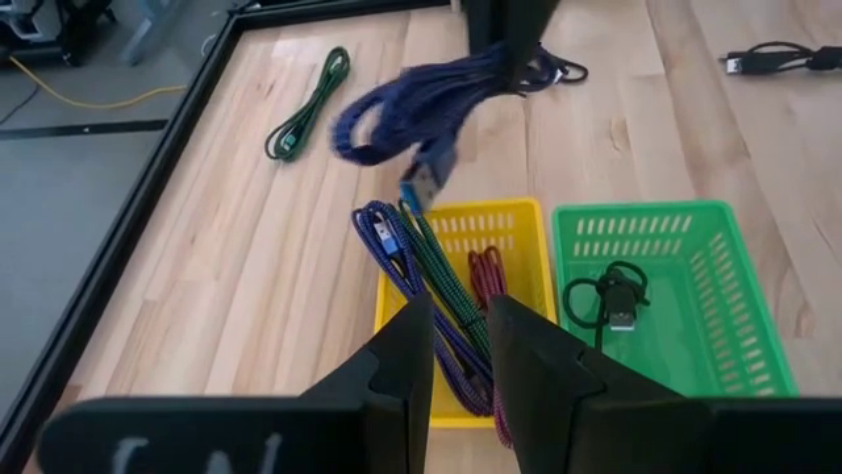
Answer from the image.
1. To center the gripper on the green basket located at (x=703, y=342), go left or right?
(A) left
(B) right
B
2. Lateral offset direction of the yellow basket located at (x=471, y=225) relative to the TCP: left or right?
(A) left
(B) right
B
3. How much approach distance remains between the fingertips and the green basket located at (x=703, y=342)?
(A) 97 mm
(B) 149 mm
(C) 42 mm
(D) 64 mm
B
4. Operator here: in the gripper camera, should I jog up or down to aim at the green basket located at (x=703, y=342)?
(A) down
(B) up
A
